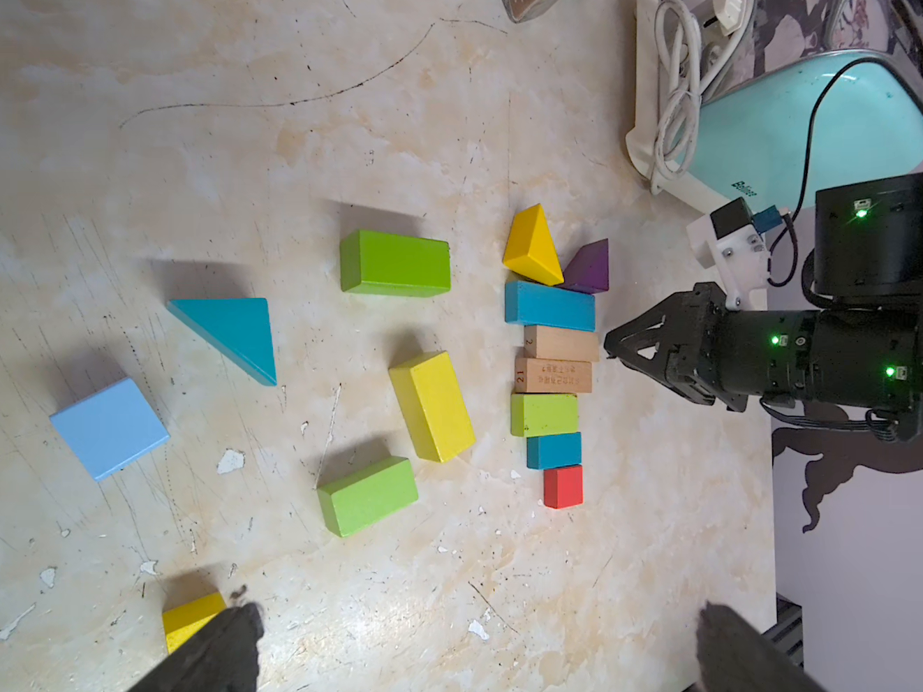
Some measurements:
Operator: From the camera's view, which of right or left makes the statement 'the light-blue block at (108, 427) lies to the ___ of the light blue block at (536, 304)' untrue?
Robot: Right.
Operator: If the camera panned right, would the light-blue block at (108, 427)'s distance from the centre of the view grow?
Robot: Yes.
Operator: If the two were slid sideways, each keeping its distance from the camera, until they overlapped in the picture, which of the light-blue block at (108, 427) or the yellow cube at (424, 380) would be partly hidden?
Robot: The yellow cube.
